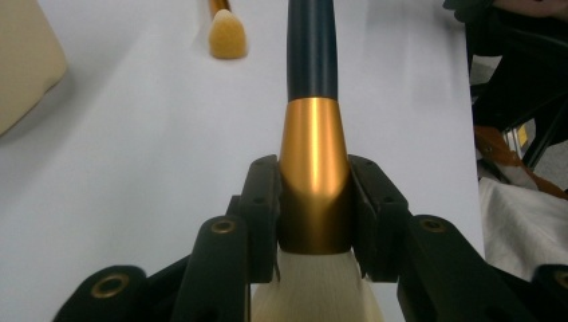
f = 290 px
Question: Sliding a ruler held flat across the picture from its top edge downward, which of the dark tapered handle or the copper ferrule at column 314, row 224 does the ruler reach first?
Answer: The dark tapered handle.

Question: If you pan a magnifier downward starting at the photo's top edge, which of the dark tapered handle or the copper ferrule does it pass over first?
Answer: The dark tapered handle.

